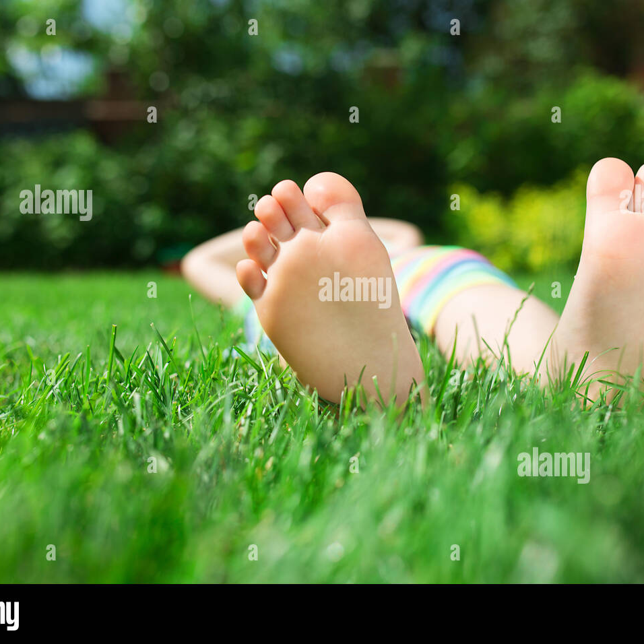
Estimate depth: the green bush at (545, 145).
(A) 2.74 metres
(B) 4.18 metres
(C) 9.68 metres
(D) 6.36 metres
B
Estimate the true distance between the green bush at (545, 145) and the rainbow striped shorts at (415, 285).
(A) 3.29 metres
(B) 1.45 metres
(C) 2.18 metres
A
How much distance separates the camera from the rainbow striped shorts?
(A) 1.68 metres
(B) 1.07 metres
B
